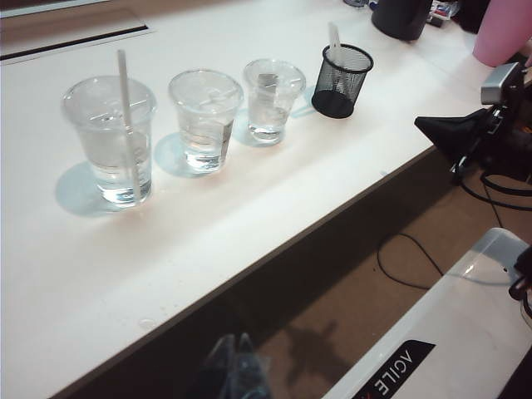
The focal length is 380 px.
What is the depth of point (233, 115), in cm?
51.2
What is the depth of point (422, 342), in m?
0.46
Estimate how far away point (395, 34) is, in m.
0.96
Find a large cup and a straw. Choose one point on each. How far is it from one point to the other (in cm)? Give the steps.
Large cup: at (93, 103), depth ~ 41.0 cm
Straw: at (125, 91), depth ~ 40.0 cm
Difference in the image plane ~ 3.9 cm
Depth difference = 41.0 - 40.0 = 1.0 cm
Distance = sqrt(difference in the image plane**2 + depth difference**2) = sqrt(3.9**2 + 1.0**2) = 4.0 cm
